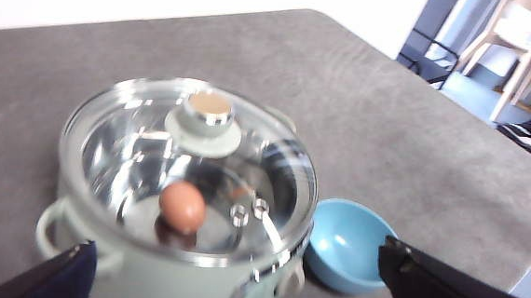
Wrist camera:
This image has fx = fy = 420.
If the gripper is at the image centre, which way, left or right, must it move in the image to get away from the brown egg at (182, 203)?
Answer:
right
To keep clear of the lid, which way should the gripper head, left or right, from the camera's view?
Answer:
right
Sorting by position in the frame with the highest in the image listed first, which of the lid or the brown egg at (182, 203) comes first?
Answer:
the lid
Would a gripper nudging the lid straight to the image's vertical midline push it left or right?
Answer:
right
